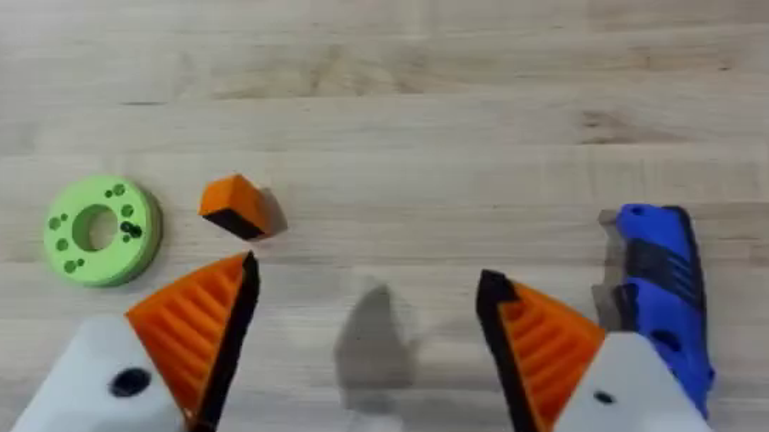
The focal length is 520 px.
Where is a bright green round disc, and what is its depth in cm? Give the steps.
Location: (108, 266)
Opposite edges: (44, 230), (160, 230)
Size in pixels = 160 - 44 = 116 px
Actual size ≈ 9.1 cm
Depth = focal length × actual size / size in pixels = 520 × 9.1 / 116 = 40.8 cm
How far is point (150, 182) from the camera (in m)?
0.422
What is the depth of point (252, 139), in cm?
41.8
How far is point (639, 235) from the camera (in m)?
0.341
